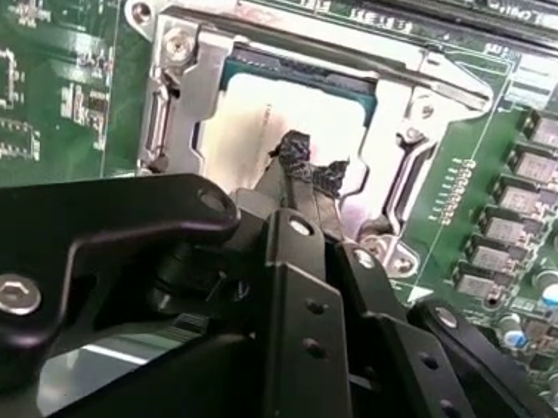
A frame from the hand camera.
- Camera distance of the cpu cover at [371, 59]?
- 15.9 centimetres
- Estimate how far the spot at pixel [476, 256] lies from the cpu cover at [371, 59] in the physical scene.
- 6.7 centimetres
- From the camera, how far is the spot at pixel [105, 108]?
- 17.5 centimetres
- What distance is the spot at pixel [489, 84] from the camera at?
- 16.1 centimetres
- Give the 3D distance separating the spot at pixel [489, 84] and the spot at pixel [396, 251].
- 5.7 centimetres
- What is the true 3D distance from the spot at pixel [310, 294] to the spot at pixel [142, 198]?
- 3.4 centimetres
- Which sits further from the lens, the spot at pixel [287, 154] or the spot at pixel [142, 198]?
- the spot at pixel [287, 154]
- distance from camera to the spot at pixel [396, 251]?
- 18.6 centimetres
